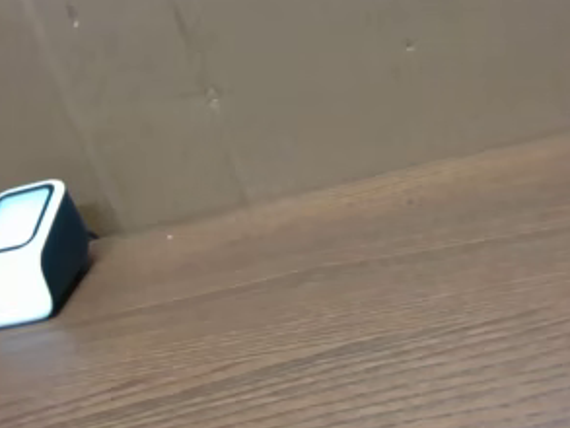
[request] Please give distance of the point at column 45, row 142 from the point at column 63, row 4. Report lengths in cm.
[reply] Roughly 14.7 centimeters
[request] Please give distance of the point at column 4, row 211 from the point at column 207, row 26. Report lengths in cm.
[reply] Roughly 26.2 centimeters
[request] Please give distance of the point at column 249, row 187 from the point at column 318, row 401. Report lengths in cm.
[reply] Roughly 32.3 centimeters
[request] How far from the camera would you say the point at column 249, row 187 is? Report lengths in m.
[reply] Roughly 0.657 meters
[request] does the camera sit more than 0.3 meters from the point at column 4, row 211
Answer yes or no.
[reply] Yes
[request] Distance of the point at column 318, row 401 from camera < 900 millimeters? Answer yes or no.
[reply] Yes
